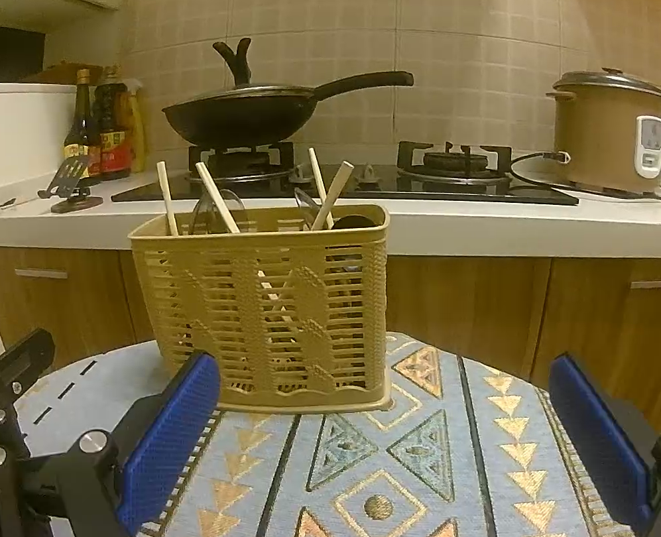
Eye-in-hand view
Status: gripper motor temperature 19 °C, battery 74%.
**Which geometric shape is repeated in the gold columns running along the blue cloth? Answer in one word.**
Triangle

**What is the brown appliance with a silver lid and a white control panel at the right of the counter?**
A rice cooker

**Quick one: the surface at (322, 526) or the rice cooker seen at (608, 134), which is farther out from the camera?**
The rice cooker seen at (608, 134) is farther.

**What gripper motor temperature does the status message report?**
The gripper motor temperature is 19 °C.

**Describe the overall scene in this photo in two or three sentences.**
A tan plastic basket holding chopsticks and other utensils stands on a patterned cloth in a kitchen. Behind it, a white counter with wooden cabinets below holds a gas stove with a covered pan, some bottles and a brown appliance. Two blue-padded gripper fingers reach in from the sides.

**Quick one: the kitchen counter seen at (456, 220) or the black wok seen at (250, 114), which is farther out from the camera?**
I'd go with the black wok.

